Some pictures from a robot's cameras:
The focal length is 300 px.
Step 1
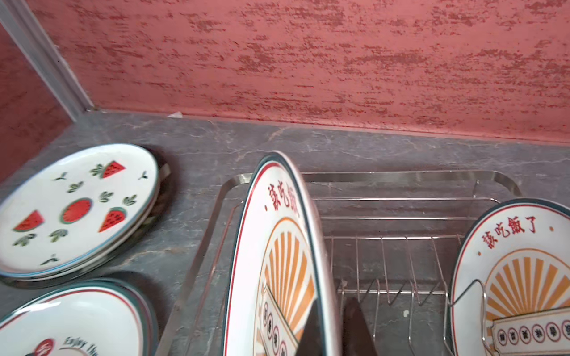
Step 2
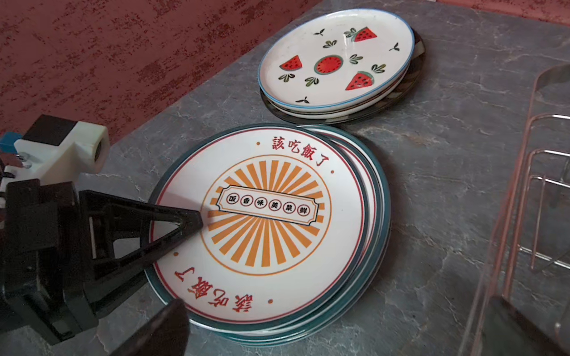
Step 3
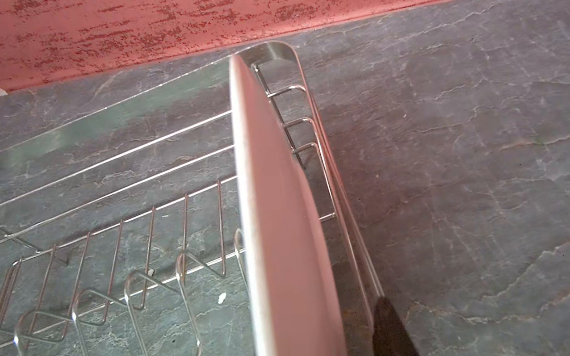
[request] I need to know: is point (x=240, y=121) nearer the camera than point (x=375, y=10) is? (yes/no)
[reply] yes
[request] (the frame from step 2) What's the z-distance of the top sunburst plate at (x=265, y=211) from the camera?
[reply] approximately 27.7 centimetres
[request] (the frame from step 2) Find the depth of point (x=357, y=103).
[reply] approximately 31.2 centimetres
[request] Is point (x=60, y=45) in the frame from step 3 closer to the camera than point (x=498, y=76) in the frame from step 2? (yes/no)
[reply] no
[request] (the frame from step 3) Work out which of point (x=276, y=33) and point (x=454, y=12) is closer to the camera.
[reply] point (x=454, y=12)
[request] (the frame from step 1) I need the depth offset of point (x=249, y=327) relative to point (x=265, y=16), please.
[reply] approximately -24.4 centimetres
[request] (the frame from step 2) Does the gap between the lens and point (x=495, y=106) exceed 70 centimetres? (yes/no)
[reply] no
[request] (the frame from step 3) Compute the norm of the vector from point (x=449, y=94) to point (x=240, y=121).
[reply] approximately 25.1 centimetres
